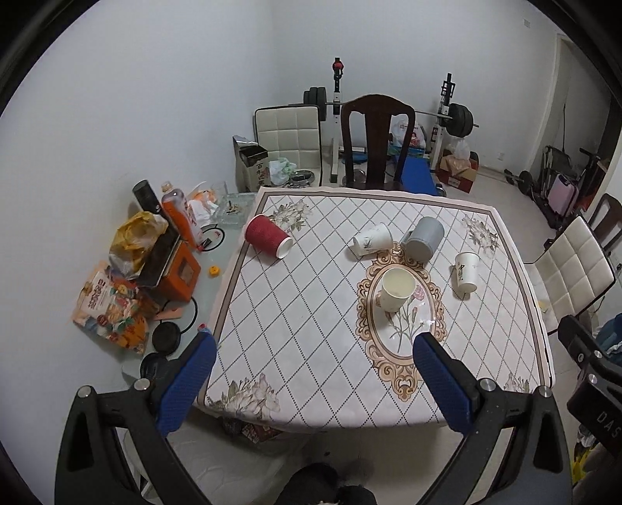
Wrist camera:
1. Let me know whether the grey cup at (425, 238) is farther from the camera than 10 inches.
Yes
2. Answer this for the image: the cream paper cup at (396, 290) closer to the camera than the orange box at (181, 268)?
Yes
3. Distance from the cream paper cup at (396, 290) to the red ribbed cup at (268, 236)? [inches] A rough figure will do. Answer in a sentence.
distance from the red ribbed cup at (268, 236) to the cream paper cup at (396, 290) is roughly 13 inches
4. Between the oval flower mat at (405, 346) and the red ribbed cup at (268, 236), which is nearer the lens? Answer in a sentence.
Of the oval flower mat at (405, 346) and the red ribbed cup at (268, 236), the one nearer the lens is the oval flower mat.
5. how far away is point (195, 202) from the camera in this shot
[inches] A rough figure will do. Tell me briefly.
Point (195, 202) lies at roughly 29 inches from the camera.
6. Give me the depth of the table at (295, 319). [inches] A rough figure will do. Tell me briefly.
The table at (295, 319) sits 21 inches from the camera.
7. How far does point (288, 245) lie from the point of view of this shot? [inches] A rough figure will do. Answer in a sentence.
Seen from the camera, point (288, 245) lies at a depth of 25 inches.
